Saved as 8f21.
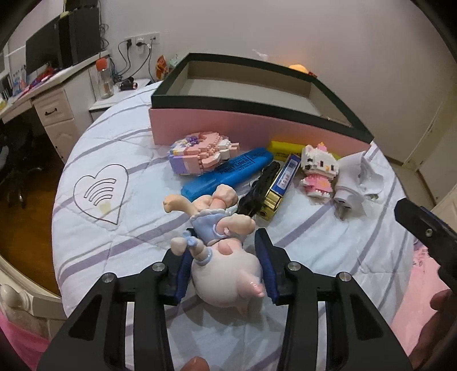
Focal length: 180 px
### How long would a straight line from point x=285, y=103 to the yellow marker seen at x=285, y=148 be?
About 16.7 cm.

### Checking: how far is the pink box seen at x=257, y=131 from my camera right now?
About 17.7 cm.

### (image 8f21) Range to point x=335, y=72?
About 92.2 cm.

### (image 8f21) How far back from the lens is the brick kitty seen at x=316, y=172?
About 15.8 cm.

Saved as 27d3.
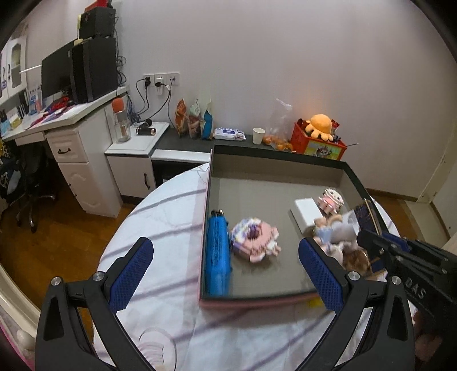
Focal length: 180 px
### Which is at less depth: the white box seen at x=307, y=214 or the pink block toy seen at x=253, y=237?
The pink block toy.

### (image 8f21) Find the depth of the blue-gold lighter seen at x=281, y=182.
About 14.9 cm.

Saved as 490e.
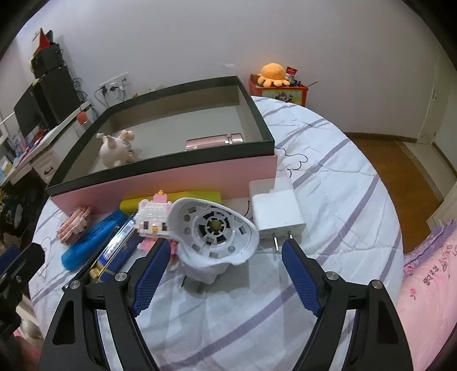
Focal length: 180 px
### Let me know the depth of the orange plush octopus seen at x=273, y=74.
About 79.1 cm.

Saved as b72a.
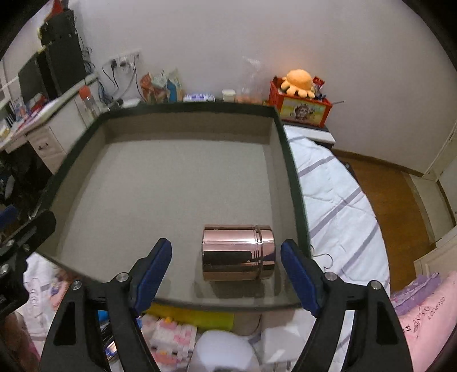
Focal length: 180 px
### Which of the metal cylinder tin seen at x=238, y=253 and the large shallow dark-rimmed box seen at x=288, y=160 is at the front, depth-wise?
The metal cylinder tin.

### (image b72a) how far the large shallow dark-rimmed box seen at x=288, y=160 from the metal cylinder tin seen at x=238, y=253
About 10.5 cm.

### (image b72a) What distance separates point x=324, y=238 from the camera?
About 16.9 cm.

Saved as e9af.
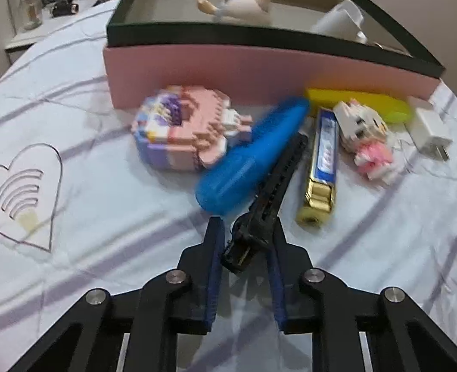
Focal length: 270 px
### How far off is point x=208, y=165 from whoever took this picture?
About 12.6 cm.

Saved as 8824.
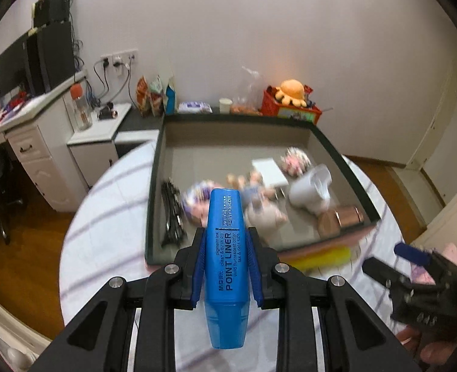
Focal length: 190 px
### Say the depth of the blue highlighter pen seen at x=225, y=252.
About 10.1 cm.

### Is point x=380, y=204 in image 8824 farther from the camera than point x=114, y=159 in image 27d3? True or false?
False.

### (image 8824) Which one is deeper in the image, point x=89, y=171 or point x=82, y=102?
Point x=89, y=171.

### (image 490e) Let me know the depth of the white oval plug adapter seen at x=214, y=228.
About 11.7 cm.

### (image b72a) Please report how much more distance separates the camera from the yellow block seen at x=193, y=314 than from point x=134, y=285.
About 4.5 cm.

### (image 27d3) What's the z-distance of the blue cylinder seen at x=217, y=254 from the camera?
About 18.2 cm.

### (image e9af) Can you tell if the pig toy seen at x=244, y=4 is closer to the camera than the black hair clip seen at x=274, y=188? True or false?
False.

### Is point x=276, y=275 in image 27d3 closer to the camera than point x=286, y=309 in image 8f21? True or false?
False.

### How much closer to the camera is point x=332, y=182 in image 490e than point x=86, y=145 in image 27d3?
48.7 cm.

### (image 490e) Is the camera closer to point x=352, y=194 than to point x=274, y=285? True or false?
False.

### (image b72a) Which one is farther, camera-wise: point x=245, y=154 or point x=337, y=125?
Point x=337, y=125.

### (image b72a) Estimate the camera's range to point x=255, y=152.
About 23.8 cm.

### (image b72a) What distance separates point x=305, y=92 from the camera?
About 72.4 cm.

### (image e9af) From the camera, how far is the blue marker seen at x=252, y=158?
About 12.9 cm.

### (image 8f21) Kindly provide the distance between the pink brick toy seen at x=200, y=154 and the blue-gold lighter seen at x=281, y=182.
About 7.3 cm.

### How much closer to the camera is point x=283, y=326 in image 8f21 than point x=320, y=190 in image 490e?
7.1 cm.

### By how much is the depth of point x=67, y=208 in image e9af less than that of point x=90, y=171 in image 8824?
76.1 cm.

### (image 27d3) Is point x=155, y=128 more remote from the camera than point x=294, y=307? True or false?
True.

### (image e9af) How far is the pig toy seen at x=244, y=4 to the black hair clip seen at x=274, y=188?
About 14.0 cm.

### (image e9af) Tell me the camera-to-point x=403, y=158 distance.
About 17.3 cm.

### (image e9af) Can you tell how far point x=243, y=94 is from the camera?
About 16.9 cm.

